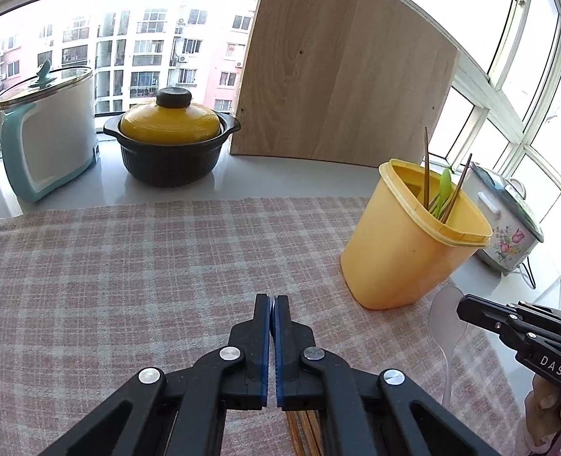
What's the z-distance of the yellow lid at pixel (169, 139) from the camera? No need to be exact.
28 centimetres
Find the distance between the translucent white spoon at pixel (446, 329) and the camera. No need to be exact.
16 centimetres
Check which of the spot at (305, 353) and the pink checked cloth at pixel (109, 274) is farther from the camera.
the pink checked cloth at pixel (109, 274)
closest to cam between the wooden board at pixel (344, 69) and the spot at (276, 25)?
the spot at (276, 25)
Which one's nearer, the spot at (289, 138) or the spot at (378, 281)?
the spot at (378, 281)
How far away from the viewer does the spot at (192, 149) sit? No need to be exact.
29 centimetres
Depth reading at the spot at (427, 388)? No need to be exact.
21 centimetres
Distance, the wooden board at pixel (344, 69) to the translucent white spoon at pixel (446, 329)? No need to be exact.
45 centimetres
